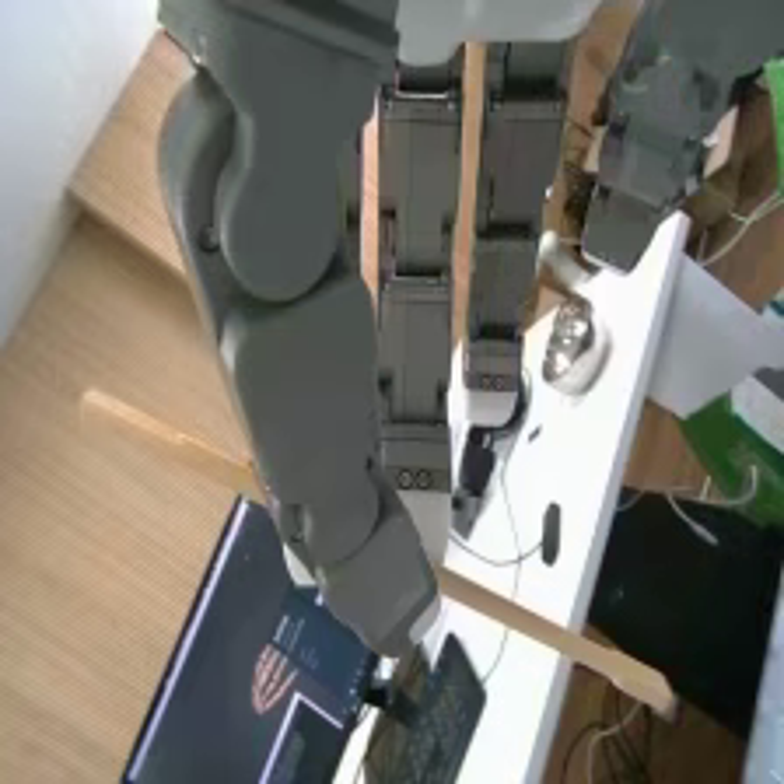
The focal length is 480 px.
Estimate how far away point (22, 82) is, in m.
1.874
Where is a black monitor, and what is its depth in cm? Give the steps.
Position in the image: (264, 684)
Endpoints: (179, 638), (354, 711)
Span in pixels = √((354 − 179)² + (711 − 638)²) = 190 px
Real span ≈ 31.8 cm
Depth = focal length × real span ÷ span in pixels = 480 × 31.8 ÷ 190 = 80.3 cm
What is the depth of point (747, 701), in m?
0.624
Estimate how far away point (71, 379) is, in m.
2.388
